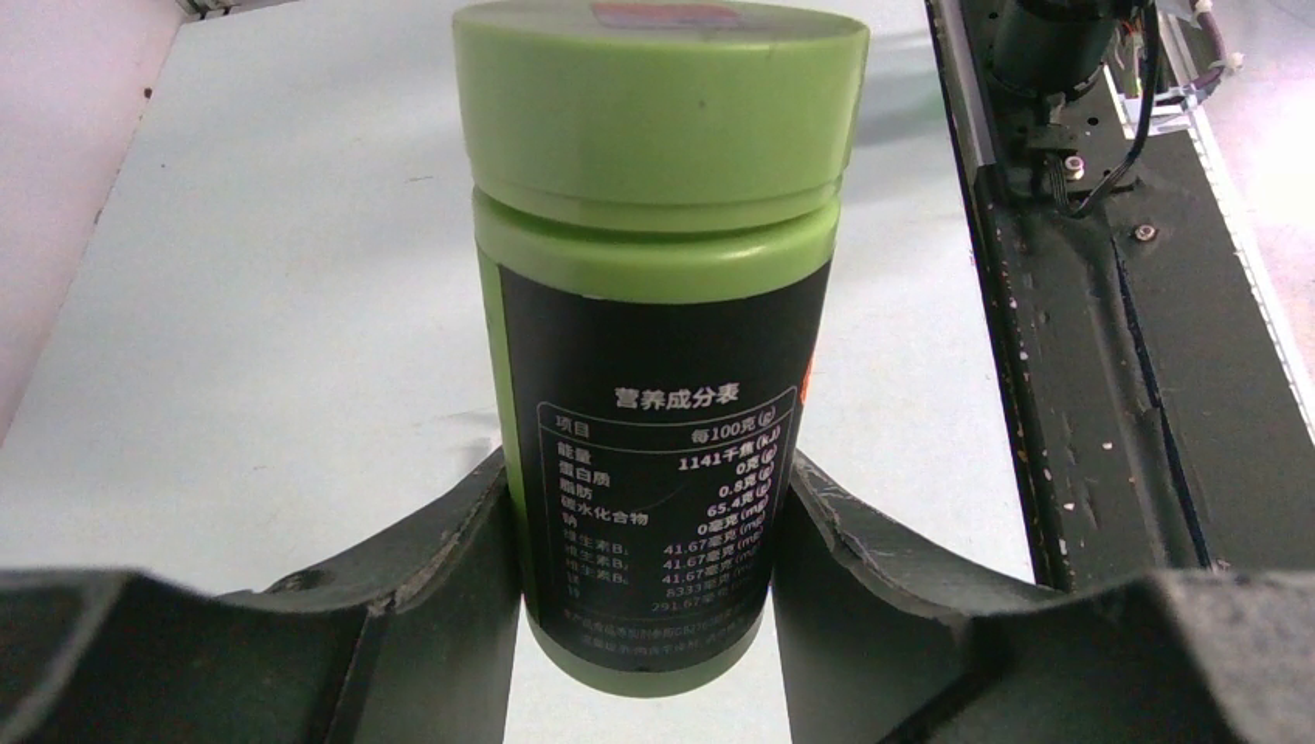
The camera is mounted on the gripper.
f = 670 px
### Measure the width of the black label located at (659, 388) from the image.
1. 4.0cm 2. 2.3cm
1.

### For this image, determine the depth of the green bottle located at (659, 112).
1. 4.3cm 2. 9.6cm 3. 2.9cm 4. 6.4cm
4.

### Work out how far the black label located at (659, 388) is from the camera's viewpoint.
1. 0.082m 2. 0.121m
1.

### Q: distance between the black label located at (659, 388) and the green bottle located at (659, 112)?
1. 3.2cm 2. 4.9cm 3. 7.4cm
1.

